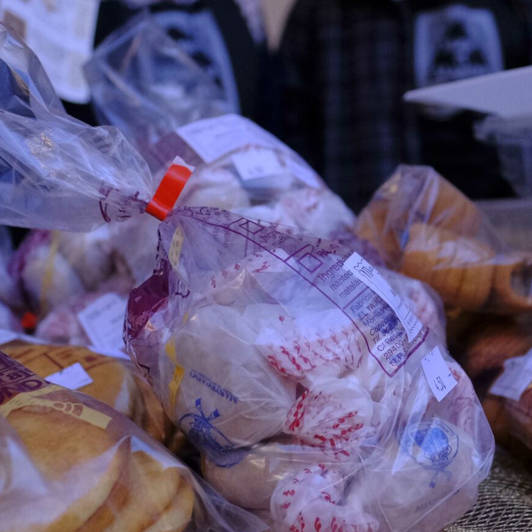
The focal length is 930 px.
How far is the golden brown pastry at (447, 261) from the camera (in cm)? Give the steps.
Endpoints: (402, 254), (492, 281)
True size ≈ 8.0 cm
Apparent size = √((492 − 402)² + (281 − 254)²) = 94 px
Depth = focal length × true size ÷ apparent size = 930 × 8.0 ÷ 94 = 79.1 cm
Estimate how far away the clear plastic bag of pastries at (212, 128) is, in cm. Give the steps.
Endpoints: (118, 30), (339, 236)
True size ≈ 26.7 cm
Apparent size = √((339 − 118)² + (236 − 30)²) = 302 px
Depth = focal length × true size ÷ apparent size = 930 × 26.7 ÷ 302 = 82.2 cm
